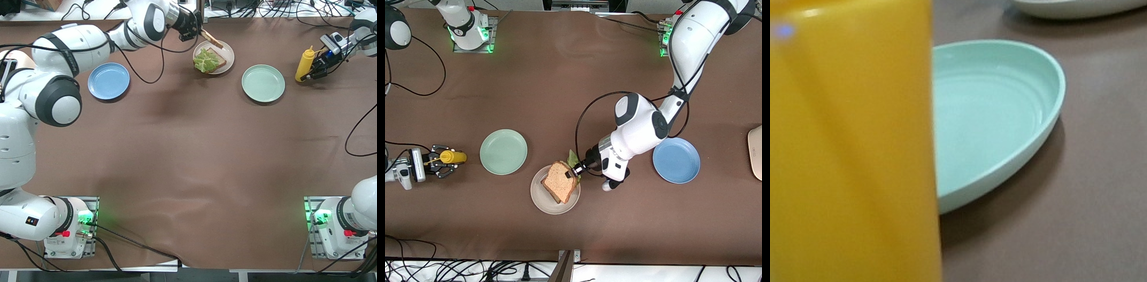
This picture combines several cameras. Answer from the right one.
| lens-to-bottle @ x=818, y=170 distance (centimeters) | 7 |
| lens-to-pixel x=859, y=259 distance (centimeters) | 8 |
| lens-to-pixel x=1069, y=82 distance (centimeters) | 31 |
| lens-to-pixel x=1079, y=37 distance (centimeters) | 37 |
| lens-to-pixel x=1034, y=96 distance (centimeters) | 29 |
